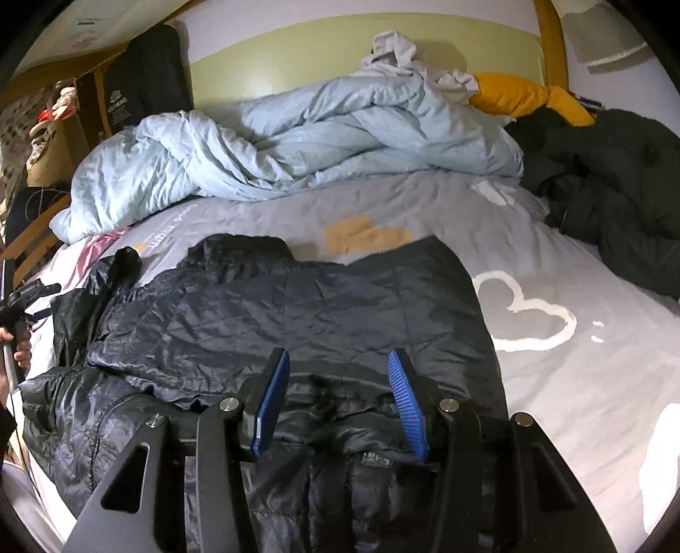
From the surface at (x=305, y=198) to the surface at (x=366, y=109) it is 262 millimetres.
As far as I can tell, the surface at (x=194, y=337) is 222 millimetres from the camera.
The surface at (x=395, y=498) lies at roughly 90 millimetres from the camera.
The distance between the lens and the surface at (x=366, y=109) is 502 millimetres.
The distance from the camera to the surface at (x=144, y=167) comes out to 549 millimetres.
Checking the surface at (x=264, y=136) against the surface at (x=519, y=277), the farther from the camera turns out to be the surface at (x=264, y=136).
